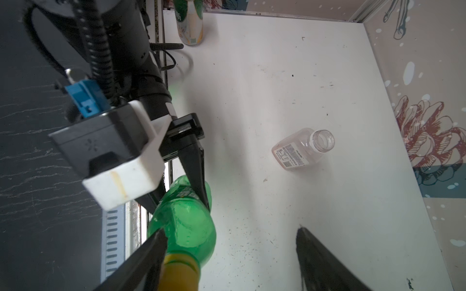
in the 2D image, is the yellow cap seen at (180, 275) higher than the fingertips No.
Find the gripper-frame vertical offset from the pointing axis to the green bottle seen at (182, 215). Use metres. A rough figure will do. 0.02 metres down.
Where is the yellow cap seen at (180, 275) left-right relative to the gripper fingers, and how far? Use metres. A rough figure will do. 0.03 metres left.
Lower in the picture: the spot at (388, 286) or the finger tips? The spot at (388, 286).
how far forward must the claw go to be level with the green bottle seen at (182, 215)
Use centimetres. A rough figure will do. Around 3 centimetres.
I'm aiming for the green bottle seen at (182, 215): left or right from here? Left.
